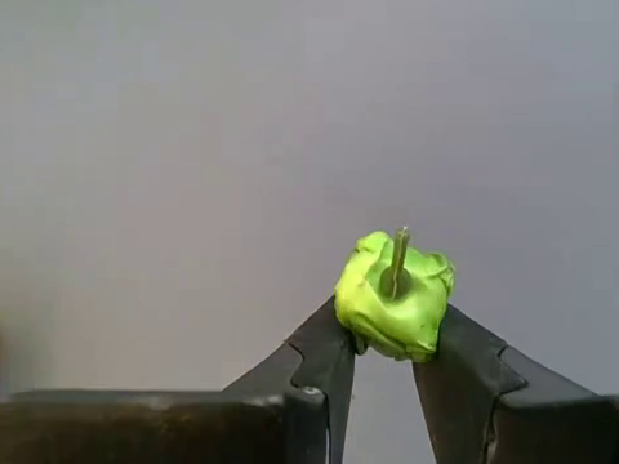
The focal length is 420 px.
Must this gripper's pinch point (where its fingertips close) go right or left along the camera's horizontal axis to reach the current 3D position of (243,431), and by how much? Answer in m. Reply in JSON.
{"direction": "left", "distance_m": 0.026}

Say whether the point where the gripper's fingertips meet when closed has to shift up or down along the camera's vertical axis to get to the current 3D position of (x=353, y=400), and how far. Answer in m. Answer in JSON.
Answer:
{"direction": "down", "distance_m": 0.061}

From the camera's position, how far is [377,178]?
173mm

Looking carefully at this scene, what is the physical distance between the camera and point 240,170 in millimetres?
183

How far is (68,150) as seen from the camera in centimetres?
19.4

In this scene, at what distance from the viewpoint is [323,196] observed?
0.179 metres

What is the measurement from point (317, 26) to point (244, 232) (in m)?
0.090

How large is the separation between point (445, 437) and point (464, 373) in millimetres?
18

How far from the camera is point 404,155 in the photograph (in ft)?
0.554

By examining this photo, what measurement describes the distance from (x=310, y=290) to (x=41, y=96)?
5.64 inches

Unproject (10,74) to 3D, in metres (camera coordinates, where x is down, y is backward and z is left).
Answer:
(-0.068, -0.190, 0.127)

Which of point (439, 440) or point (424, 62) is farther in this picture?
point (424, 62)

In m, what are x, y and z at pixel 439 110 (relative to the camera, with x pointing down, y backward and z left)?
(-0.048, -0.162, -0.052)

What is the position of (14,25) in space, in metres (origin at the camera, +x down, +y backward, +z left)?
(-0.086, -0.185, 0.122)

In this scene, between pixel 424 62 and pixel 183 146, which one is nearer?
pixel 424 62

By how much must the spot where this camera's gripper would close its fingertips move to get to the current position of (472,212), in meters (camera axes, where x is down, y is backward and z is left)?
(-0.029, -0.061, -0.048)

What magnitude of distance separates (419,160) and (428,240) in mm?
34

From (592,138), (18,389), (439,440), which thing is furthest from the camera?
(18,389)

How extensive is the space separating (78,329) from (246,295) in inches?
3.53

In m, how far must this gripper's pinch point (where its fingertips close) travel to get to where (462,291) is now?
0.084

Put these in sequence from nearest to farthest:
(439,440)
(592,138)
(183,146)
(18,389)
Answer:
(439,440) < (592,138) < (183,146) < (18,389)

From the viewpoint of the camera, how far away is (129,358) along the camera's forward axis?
21.5cm

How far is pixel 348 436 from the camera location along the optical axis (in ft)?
0.675

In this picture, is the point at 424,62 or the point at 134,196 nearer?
the point at 424,62

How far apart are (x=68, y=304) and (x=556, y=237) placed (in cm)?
22.7

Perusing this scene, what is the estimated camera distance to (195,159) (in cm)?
18.5

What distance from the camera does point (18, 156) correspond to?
7.84 inches
